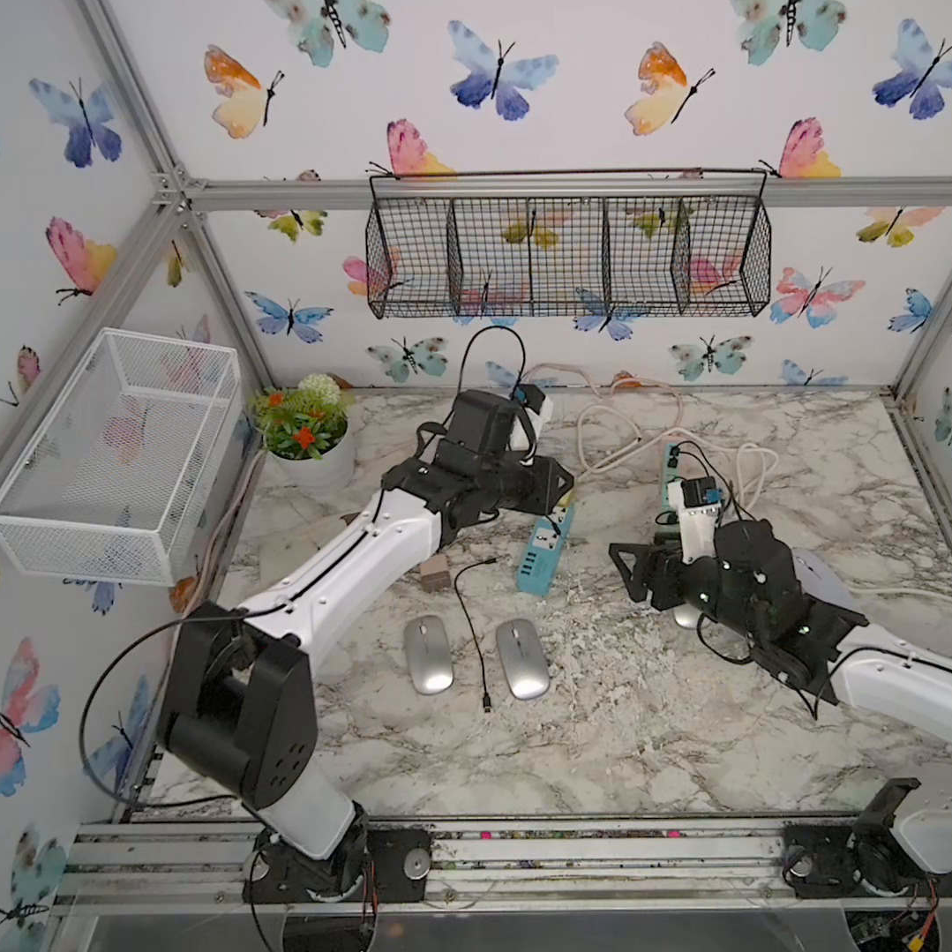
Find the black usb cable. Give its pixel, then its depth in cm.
(488, 704), 87.2 cm
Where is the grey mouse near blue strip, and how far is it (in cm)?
(524, 662), 88.9 cm
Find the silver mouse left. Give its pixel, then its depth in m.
(427, 640), 0.909 m
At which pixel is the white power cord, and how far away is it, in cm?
(580, 412), 120.2 cm
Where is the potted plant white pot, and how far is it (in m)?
(336, 464), 0.996 m
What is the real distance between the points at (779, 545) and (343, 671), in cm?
60.7
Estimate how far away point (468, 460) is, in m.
0.66
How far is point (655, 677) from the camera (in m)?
0.90
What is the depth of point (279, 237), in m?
1.03
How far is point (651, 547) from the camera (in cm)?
71.7
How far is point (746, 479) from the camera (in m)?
1.10
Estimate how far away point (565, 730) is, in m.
0.85
